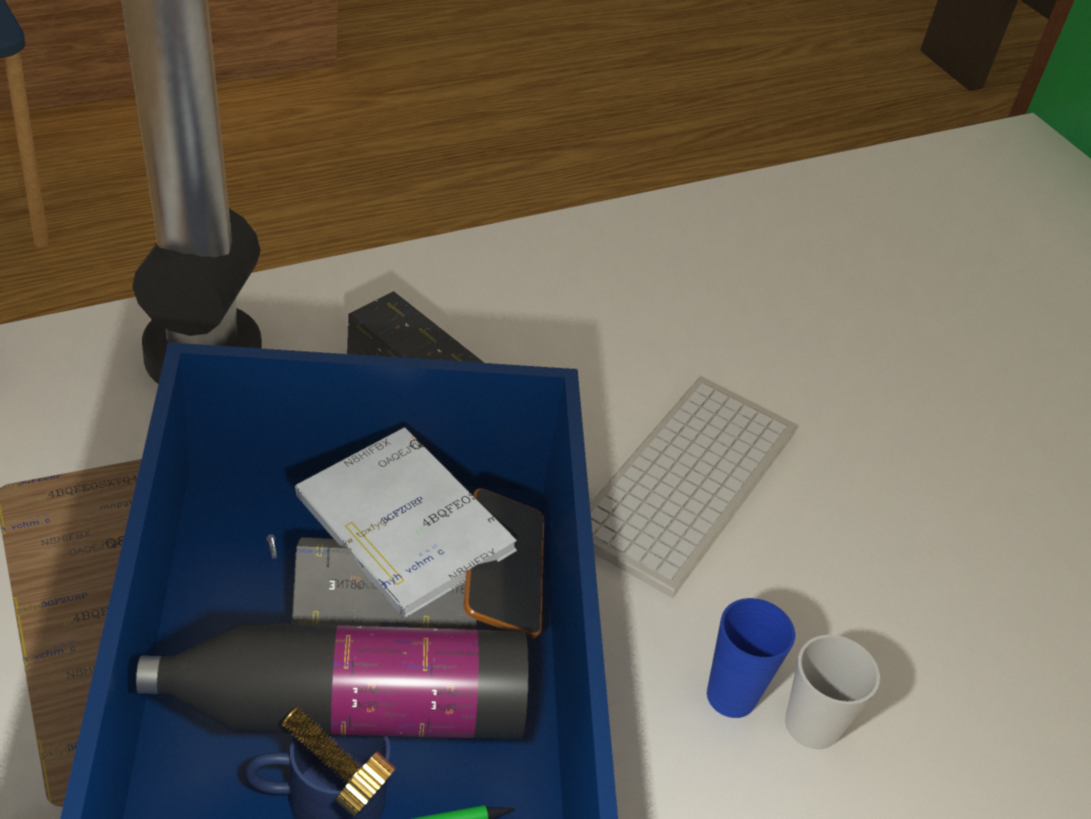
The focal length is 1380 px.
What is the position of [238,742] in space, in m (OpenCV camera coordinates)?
(-0.271, 0.294, 1.217)

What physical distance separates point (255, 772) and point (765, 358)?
0.83 m

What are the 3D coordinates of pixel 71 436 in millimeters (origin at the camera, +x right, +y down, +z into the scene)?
(-500, 28, 1453)

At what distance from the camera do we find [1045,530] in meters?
1.54

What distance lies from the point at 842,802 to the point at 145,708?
63.6 cm

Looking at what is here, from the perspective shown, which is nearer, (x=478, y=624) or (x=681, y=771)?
(x=681, y=771)

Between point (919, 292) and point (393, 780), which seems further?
point (919, 292)

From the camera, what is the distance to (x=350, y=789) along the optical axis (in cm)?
104.8

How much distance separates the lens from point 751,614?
1.28 m

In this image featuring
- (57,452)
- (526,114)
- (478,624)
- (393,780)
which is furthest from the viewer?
(526,114)

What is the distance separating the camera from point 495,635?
1132 mm

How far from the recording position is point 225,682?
1081 millimetres

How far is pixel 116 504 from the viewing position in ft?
4.58

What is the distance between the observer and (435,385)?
1364 mm

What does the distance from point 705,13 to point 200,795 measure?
310.0 cm

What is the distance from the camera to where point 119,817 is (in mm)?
1134

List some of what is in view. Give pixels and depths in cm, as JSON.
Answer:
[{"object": "phone", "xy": [513, 576], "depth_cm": 124.9}, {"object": "cup", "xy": [835, 679], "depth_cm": 130.2}]

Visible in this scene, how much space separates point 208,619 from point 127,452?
240 millimetres
